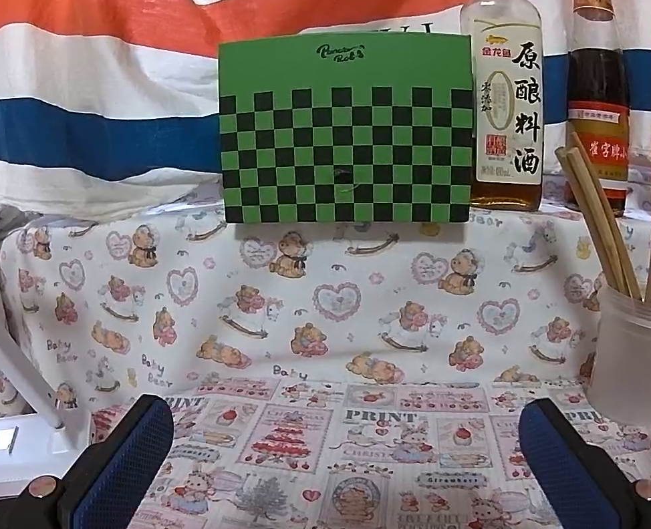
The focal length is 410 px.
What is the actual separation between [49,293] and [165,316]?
14.7 cm

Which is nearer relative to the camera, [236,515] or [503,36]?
[236,515]

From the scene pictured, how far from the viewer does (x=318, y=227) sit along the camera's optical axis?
305mm

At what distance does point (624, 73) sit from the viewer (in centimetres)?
27.2

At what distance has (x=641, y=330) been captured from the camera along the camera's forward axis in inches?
8.54

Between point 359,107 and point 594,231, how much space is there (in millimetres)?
176

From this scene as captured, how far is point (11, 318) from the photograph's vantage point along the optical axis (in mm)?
356

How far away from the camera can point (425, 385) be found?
333 mm

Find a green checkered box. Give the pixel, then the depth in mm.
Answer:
(345,129), 261 mm

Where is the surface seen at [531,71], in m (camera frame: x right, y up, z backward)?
(0.165, 0.159, -0.277)

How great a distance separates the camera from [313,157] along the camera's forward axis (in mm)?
269

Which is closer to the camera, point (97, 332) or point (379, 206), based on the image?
point (379, 206)

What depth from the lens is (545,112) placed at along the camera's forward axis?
317 millimetres

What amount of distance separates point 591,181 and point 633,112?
197mm

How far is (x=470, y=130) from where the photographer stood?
0.252 meters

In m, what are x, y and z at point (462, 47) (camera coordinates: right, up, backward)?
(0.089, 0.144, -0.233)

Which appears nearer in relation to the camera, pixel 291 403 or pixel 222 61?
pixel 222 61

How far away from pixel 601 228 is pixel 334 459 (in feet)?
0.755
